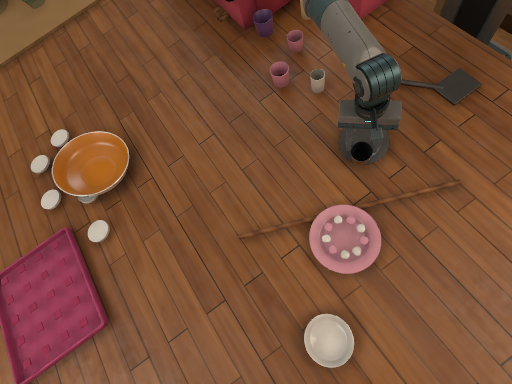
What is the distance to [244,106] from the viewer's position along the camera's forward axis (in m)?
1.017

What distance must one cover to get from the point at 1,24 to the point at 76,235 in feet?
3.936

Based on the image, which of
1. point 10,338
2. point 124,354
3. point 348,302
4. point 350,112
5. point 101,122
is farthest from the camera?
point 101,122

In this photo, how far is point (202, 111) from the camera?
1.045 m

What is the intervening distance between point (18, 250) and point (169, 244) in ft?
1.708

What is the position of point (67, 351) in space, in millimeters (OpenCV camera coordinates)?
(-497, 421, 821)

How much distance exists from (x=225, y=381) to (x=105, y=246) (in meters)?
0.515

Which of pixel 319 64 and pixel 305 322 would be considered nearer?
pixel 305 322

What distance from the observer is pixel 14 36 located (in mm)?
1388

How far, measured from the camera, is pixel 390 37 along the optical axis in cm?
99.8

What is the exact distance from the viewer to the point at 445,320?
0.696m

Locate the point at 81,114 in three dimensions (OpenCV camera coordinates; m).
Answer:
(-0.647, -0.287, 1.154)

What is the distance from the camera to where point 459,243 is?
0.746 metres

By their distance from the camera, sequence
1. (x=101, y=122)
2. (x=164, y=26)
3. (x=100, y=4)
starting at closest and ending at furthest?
(x=101, y=122), (x=164, y=26), (x=100, y=4)

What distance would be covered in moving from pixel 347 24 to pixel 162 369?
88.8 cm

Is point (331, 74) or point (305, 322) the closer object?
point (305, 322)

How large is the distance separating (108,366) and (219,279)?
0.361 meters

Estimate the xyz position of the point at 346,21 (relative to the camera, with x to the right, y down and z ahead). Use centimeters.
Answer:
(17.5, -32.9, 60.1)

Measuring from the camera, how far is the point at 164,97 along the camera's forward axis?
110.1 cm

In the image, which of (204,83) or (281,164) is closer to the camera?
(281,164)

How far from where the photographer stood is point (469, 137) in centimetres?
83.2

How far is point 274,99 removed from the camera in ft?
3.290

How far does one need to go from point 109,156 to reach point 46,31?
780mm
